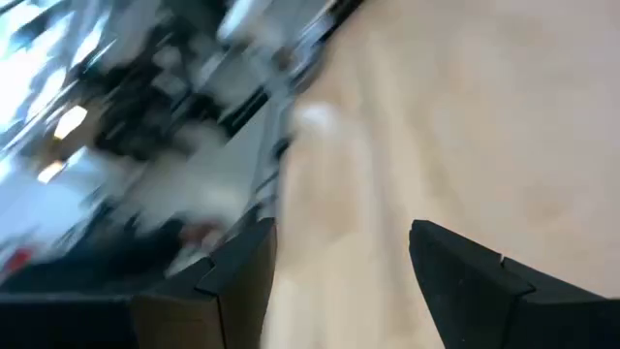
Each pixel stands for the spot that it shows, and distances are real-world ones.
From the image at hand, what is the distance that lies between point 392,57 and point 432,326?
317 mm

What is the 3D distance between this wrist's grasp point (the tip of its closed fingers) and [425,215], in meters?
0.160

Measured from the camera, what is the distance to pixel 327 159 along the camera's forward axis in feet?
1.325

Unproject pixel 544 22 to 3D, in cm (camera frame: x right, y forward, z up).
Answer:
(18.4, 24.5, 12.2)

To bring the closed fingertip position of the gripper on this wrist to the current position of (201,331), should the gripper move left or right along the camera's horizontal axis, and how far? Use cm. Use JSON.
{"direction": "left", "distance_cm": 2.9}

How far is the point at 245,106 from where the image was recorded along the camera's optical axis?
79.0 cm

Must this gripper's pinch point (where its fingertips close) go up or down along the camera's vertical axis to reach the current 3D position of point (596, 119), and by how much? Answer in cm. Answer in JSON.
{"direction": "up", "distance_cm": 5.3}

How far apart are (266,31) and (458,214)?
1.500 feet

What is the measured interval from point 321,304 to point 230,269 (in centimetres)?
24.5

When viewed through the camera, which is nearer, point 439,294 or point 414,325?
point 439,294

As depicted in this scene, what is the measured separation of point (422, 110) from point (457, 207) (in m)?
0.119

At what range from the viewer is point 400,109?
33.7 cm

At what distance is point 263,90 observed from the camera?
2.455 ft

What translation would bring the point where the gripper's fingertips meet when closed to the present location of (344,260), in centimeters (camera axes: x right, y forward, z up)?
(2.0, 18.6, -6.0)

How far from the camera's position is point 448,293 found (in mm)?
81

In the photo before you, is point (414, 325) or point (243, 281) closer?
point (243, 281)

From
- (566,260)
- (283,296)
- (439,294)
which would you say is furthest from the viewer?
(283,296)

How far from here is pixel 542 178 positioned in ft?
0.634

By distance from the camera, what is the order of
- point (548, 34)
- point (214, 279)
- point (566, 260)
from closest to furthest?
point (214, 279)
point (566, 260)
point (548, 34)

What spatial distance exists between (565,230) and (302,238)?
24.9 cm

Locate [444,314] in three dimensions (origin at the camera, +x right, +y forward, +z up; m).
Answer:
(0.035, 0.083, -0.037)

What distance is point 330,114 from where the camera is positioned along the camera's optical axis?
45.5 centimetres

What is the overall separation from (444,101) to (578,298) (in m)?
0.265

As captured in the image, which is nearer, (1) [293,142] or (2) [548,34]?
(2) [548,34]

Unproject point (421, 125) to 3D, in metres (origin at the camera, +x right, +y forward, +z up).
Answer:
(0.106, 0.300, 0.049)

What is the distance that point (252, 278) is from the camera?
7.7 cm

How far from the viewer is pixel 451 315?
0.079 meters
